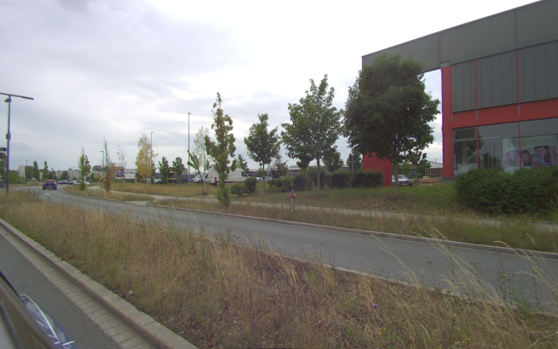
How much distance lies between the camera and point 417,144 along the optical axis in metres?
14.8

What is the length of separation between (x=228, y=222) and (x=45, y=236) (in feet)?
18.7

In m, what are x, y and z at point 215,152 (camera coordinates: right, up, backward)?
(-3.18, 1.07, -15.56)

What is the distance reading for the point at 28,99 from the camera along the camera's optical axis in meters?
20.2

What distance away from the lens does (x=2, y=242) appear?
22.4 feet

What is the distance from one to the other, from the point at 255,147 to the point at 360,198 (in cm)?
955

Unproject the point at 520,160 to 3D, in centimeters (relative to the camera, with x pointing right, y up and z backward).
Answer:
(1581, 79, -1863)

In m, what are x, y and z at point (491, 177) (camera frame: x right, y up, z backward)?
(9.54, -0.17, -12.76)

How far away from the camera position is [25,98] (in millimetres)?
20087

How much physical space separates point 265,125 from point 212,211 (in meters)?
11.2

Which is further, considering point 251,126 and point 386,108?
point 251,126

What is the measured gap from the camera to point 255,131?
23.0m

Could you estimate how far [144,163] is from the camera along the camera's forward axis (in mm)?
37632

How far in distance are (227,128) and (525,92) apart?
18556 millimetres

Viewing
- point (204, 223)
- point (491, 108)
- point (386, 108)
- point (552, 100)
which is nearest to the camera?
point (204, 223)

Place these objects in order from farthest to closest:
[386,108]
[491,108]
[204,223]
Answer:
1. [491,108]
2. [386,108]
3. [204,223]

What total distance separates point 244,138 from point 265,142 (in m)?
1.91

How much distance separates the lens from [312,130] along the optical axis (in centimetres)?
1833

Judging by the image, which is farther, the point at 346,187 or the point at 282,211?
the point at 346,187

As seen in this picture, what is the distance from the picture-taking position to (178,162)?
44634 millimetres

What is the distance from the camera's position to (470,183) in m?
13.0

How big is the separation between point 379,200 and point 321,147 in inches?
191

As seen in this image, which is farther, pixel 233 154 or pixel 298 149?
pixel 298 149
